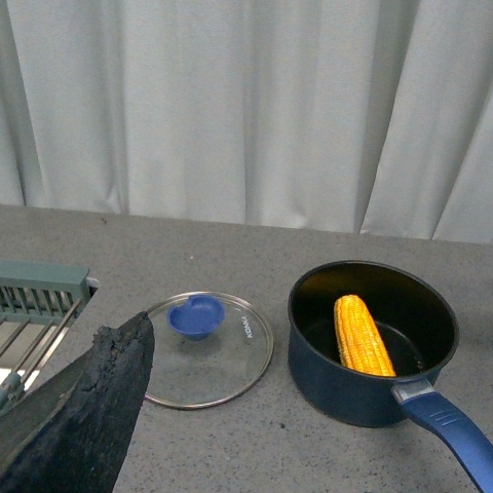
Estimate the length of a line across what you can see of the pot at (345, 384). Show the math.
Actual size ≈ 13.5 cm
Edges: (392, 423), (450, 307)
Apparent size = √((450 - 392)² + (423 - 307)²) = 130 px
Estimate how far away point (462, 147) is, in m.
0.632
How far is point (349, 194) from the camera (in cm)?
67.4
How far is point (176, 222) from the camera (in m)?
0.712
